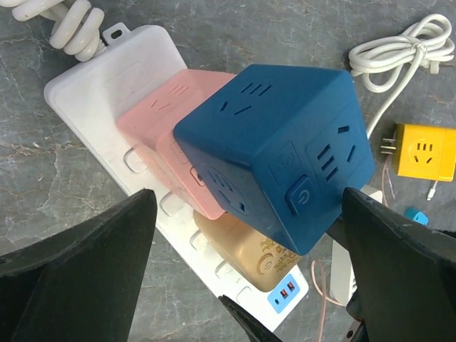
(1) If you index the photo as a matrix with rows counted from the top, does the blue cube plug @ (272, 141) sit in an earlier row than the power strip @ (106, 83)?
Solution: no
(2) Printed on a clear overhead transparency and flipped over, which side of the blue cube plug @ (272, 141) would the power strip @ (106, 83) show up on, right or left?
Solution: right
(3) Would shifting the power strip @ (106, 83) a little to the right in the picture bring it closer to the blue cube plug @ (272, 141) there?
Solution: yes
(4) For the pink cube @ (145, 124) to switch to the other side of the gripper, must it move left or right in the camera's view?
Solution: right
